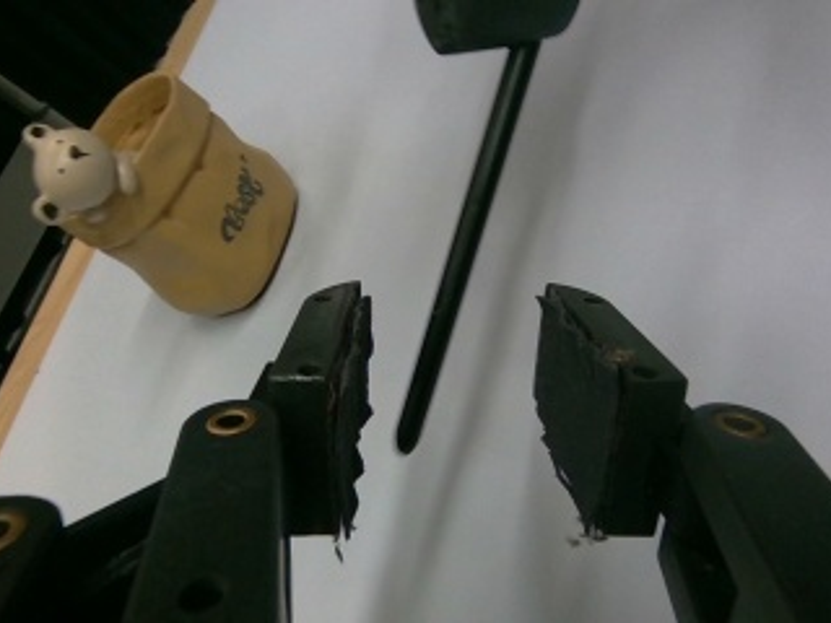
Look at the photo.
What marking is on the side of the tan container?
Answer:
It has dark, script-like lettering on its side.
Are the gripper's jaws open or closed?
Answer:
Open
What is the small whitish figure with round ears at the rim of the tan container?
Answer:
It is a small bear figure.
Do you know how wide the tan cloth pot at 201,214 is? Reply in plain English.
Answer:
Something like 9.3 centimetres.
